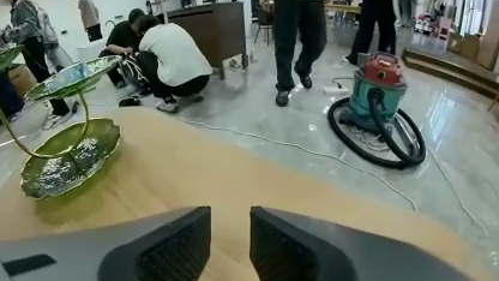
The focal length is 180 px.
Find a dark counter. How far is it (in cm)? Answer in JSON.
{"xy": [214, 30], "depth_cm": 160.3}
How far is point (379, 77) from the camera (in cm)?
80.1
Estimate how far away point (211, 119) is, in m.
1.27
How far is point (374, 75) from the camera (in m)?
0.82
